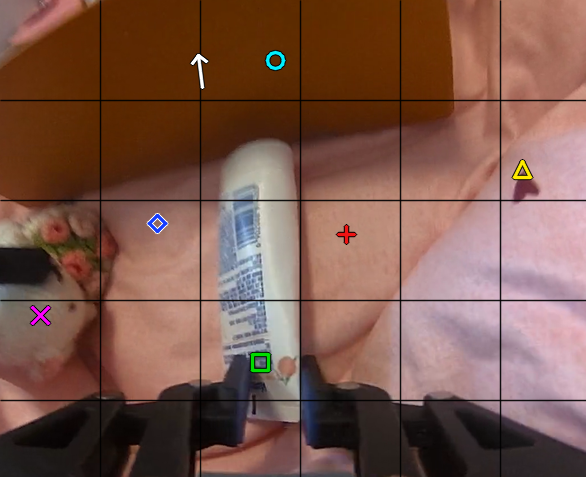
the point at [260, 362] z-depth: 6 inches
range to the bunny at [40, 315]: 7 inches
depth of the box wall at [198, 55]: 6 inches
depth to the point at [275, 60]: 6 inches
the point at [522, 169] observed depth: 5 inches
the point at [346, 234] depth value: 7 inches
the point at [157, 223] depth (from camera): 9 inches
